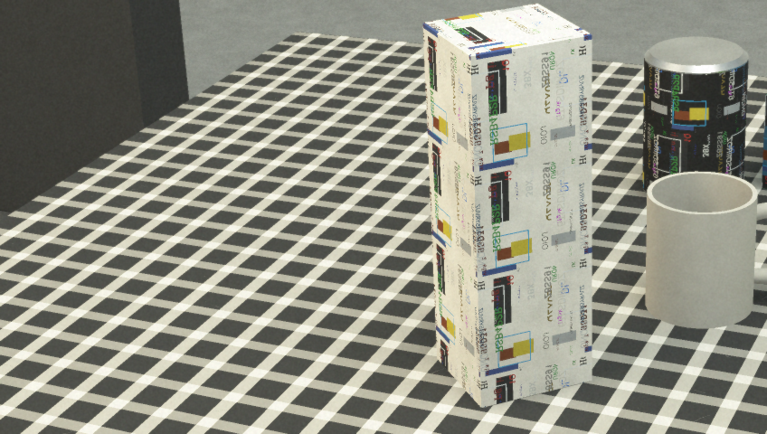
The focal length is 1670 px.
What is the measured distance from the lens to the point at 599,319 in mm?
1069

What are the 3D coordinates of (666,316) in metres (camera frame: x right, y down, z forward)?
(0.179, 0.063, 1.059)

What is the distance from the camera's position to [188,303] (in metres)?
1.120

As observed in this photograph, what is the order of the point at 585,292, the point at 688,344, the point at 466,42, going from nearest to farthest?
the point at 466,42
the point at 585,292
the point at 688,344

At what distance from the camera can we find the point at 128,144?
4.585 feet

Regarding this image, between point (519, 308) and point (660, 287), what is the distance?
137mm

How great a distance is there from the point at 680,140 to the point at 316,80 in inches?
17.00

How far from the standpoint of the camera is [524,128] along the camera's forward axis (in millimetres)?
916

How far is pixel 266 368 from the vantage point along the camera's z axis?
103.2 cm

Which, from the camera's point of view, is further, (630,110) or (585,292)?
(630,110)

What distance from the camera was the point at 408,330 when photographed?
1.069 meters

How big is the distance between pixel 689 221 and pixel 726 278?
0.047 metres

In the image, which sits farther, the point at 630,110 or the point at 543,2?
the point at 543,2

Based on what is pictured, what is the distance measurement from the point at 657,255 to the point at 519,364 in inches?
5.33

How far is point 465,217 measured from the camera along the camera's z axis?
3.083 feet

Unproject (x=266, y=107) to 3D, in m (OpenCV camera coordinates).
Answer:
(-0.102, -0.096, 1.463)

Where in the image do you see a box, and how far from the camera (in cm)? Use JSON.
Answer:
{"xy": [511, 200], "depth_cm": 93.0}

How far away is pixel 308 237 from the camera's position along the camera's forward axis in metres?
1.208
